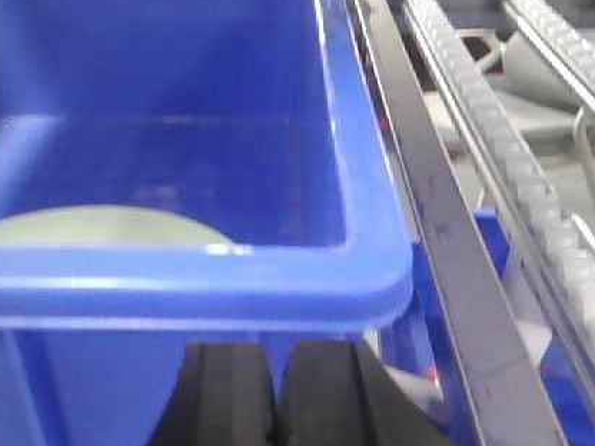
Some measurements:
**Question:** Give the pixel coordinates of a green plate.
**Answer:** column 92, row 226

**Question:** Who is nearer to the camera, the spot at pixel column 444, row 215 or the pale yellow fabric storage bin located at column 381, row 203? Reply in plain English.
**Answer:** There isn't a pale yellow fabric storage bin in this view.

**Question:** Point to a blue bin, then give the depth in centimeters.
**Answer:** column 176, row 280, 17.9 cm

